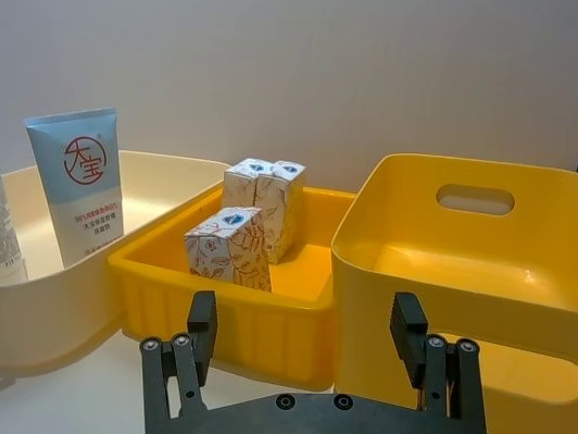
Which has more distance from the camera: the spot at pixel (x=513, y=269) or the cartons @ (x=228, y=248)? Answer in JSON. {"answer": "spot at pixel (x=513, y=269)"}
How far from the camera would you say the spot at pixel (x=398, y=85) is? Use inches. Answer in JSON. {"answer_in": 18}
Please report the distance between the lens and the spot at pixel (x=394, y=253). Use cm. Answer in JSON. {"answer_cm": 51}
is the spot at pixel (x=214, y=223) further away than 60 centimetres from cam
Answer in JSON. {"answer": false}
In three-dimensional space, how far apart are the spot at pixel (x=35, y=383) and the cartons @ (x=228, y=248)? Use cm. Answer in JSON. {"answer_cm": 17}
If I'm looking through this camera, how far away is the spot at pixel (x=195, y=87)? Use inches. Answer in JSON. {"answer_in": 22}
